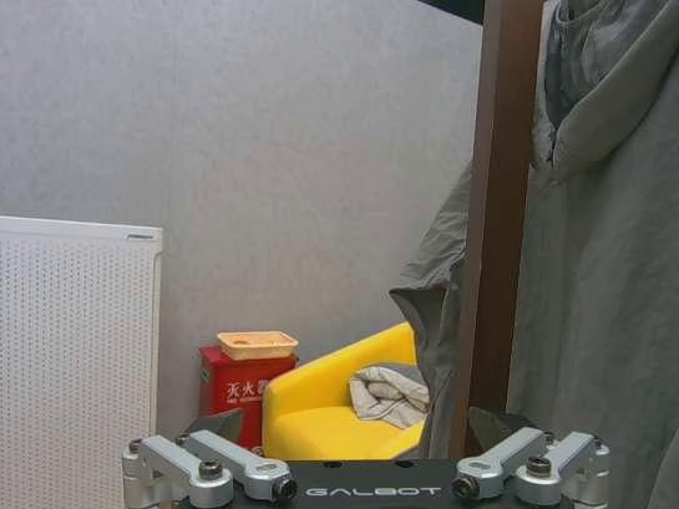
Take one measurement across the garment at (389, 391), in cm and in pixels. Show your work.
Physical span ≈ 22.4 cm
Edge pixels: (389, 364), (389, 422)
Span in pixels = 422 - 364 = 58 px
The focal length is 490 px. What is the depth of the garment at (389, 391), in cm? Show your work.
Depth = focal length × physical span / span in pixels = 490 × 22.4 / 58 = 189.2 cm
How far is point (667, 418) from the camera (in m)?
0.494
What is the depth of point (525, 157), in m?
0.685
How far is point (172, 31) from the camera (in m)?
1.733
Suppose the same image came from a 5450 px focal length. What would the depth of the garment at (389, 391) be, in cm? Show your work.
Depth = focal length × physical span / span in pixels = 5450 × 22.4 / 58 = 2104.8 cm
